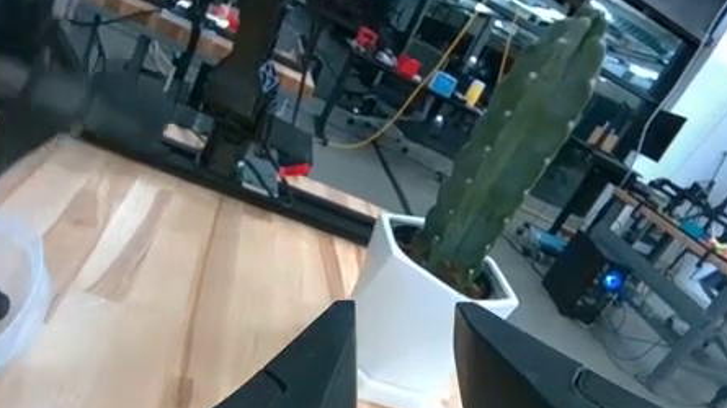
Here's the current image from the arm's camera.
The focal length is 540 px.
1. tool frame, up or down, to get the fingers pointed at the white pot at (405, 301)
down
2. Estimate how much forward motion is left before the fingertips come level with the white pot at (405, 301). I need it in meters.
0.296
